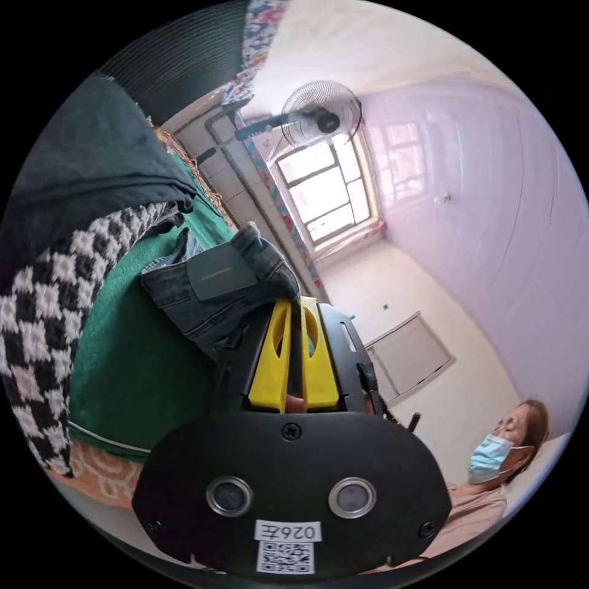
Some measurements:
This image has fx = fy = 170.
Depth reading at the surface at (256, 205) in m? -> Roughly 1.23 metres
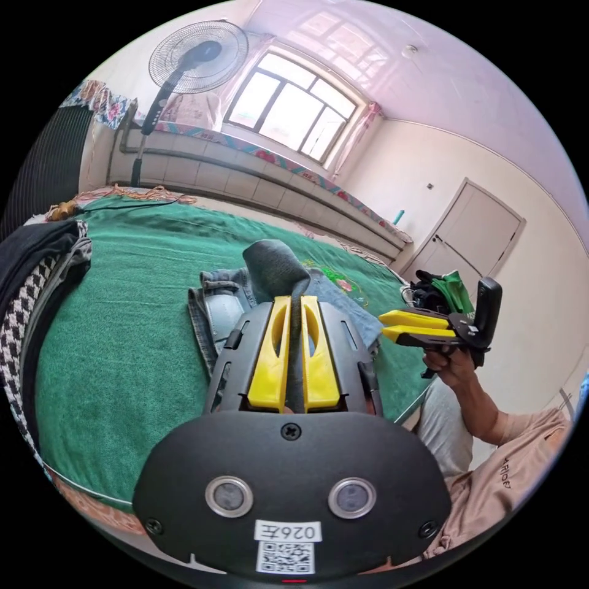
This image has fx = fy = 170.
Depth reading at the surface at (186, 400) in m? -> Roughly 0.17 metres
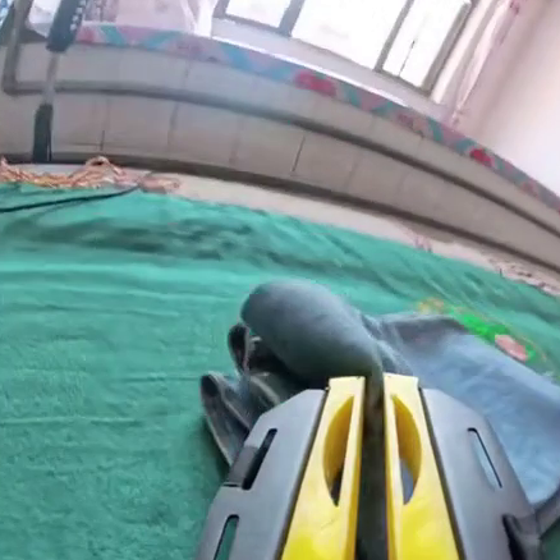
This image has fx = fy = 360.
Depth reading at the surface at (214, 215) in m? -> Roughly 0.63 metres
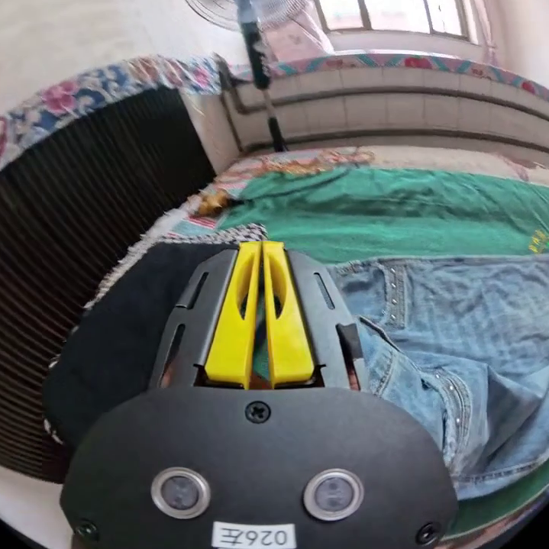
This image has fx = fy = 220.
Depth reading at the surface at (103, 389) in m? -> Roughly 0.21 metres
